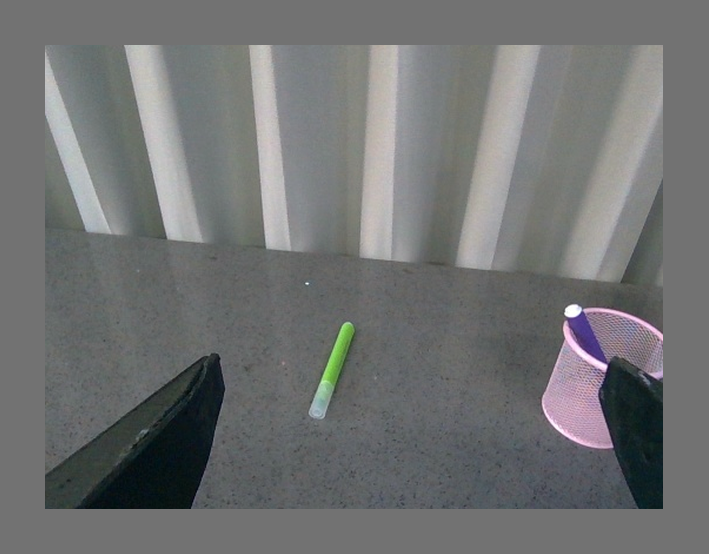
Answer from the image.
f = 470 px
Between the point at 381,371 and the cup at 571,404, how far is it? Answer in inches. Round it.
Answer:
7 inches
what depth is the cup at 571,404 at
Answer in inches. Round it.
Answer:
16 inches
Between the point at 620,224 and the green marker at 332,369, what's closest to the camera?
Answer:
The green marker at 332,369
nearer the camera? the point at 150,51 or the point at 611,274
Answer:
The point at 150,51
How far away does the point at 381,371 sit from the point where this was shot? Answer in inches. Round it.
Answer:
20 inches
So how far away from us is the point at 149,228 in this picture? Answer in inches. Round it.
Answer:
30 inches
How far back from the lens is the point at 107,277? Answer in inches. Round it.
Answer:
25 inches
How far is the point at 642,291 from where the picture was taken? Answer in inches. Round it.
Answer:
26 inches
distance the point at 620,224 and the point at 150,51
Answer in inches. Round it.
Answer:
25 inches
